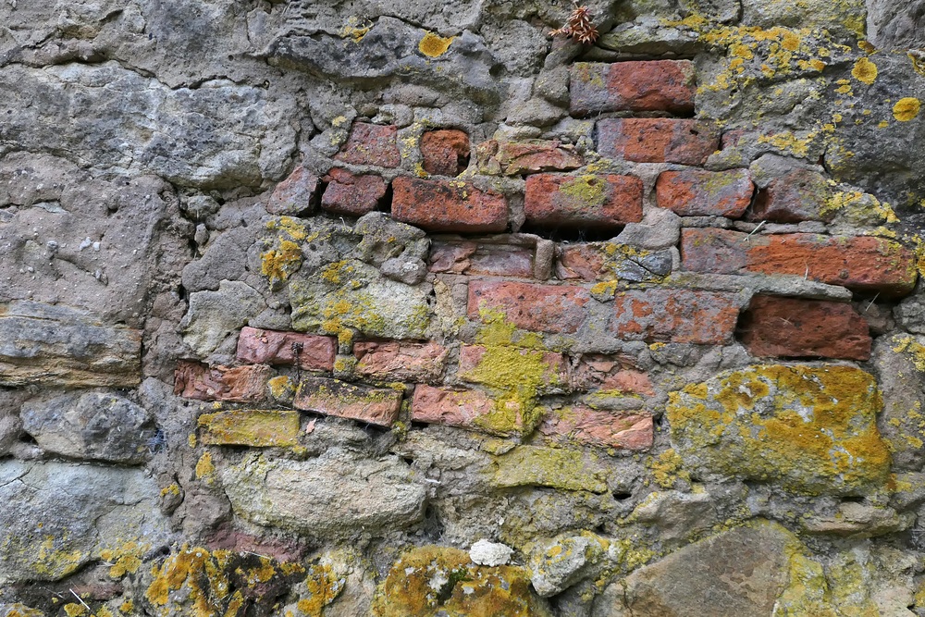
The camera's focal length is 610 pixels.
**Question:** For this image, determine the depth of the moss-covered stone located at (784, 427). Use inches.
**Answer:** The depth is 23 inches.

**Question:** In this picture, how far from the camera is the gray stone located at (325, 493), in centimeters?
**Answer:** Estimated at 61 centimeters.

